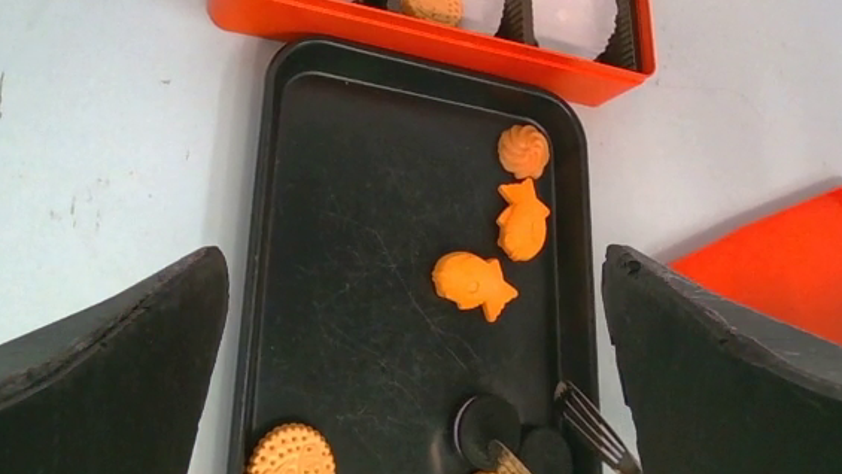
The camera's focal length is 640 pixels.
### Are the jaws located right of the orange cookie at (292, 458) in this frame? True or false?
true

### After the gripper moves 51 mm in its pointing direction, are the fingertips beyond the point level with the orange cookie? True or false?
true

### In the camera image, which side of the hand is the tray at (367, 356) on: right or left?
left

